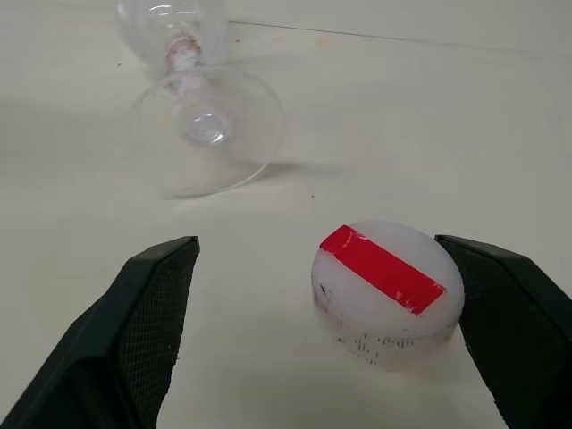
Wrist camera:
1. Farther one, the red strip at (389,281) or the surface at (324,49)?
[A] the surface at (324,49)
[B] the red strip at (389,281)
A
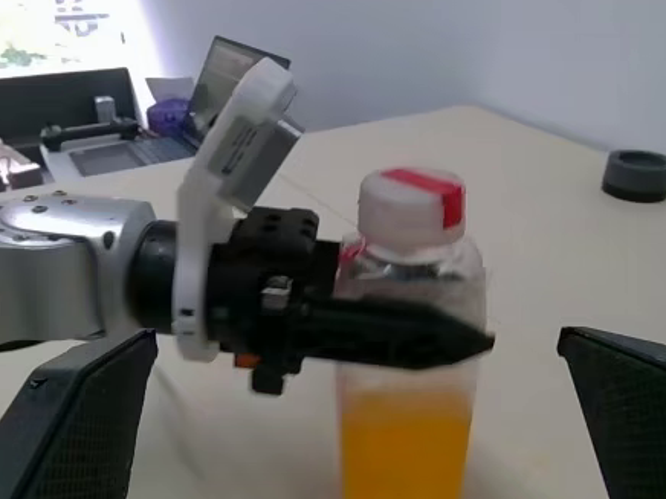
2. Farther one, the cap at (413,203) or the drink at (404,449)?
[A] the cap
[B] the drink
B
